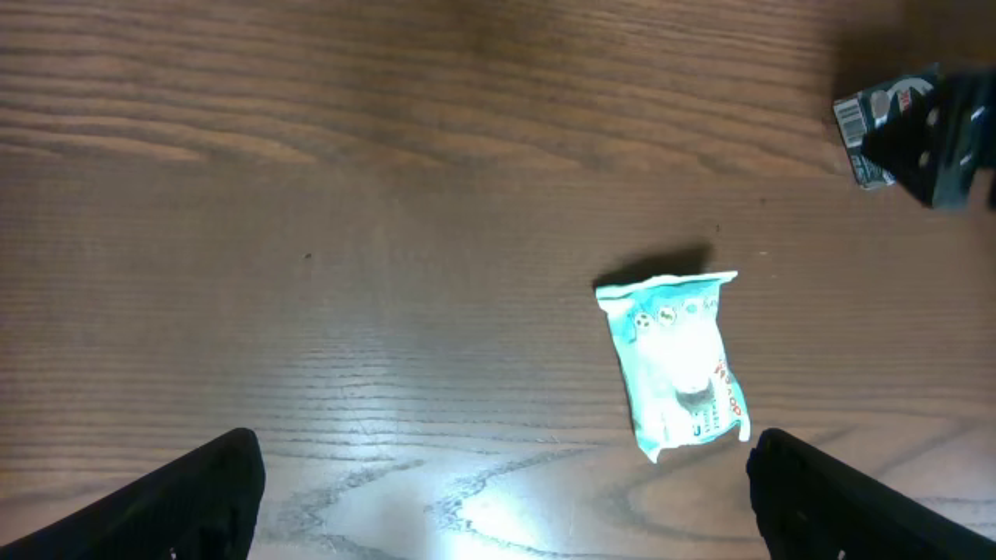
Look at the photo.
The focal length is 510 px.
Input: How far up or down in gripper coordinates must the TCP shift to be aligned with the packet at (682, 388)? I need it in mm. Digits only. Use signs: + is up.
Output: -130
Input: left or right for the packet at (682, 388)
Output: right
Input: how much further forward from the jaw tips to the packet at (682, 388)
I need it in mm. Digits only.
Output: 187
